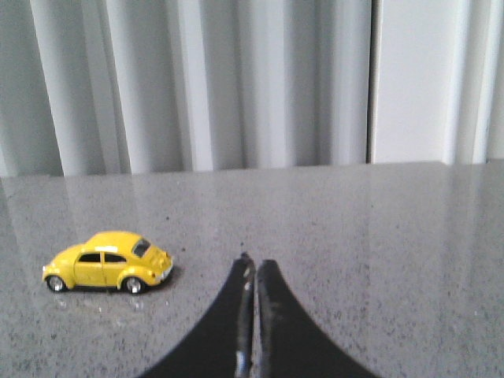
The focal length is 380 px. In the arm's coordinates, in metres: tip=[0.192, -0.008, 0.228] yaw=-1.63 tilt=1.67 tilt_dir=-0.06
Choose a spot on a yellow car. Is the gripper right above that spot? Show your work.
Yellow car: at (118, 259)
Going straight down, the gripper lands: below the image
Offset right in the image ≈ -0.120 m
Offset up in the image ≈ 0.191 m
Image right, in the arm's axes = (cos(yaw), sin(yaw)) = (cos(-1.63), sin(-1.63)) = (-0.059, -0.998)
Image up, in the arm's axes = (-sin(yaw), cos(yaw)) = (0.998, -0.059)
Move = offset right × image right + offset up × image up = -0.120 × (-0.059, -0.998) + 0.191 × (0.998, -0.059) = (0.198, 0.108) m
New position = tip + move = (0.192, -0.008) + (0.198, 0.108) = (0.390, 0.100) m
Length of the move = √(0.198² + 0.108²) = 0.226 m
Lined up (within 0.02 m)? 0.226 ≥ 0.02, so no
